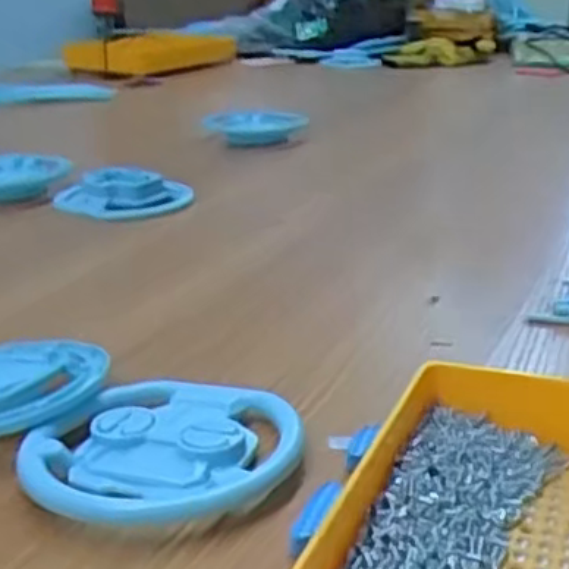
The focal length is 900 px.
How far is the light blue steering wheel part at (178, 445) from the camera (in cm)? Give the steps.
Edges: (15, 460), (305, 445)
True size ~ 11.2 cm
Size in pixels = sqrt((305 - 15)**2 + (460 - 445)**2) = 290 px
Distance = focal length * true size / size in pixels = 900 * 11.2 / 290 = 34.8 cm
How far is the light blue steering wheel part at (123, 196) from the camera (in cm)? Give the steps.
Edges: (52, 197), (194, 196)
True size ~ 11.0 cm
Size in pixels = sqrt((194 - 52)**2 + (197 - 196)**2) = 142 px
Distance = focal length * true size / size in pixels = 900 * 11.0 / 142 = 69.7 cm
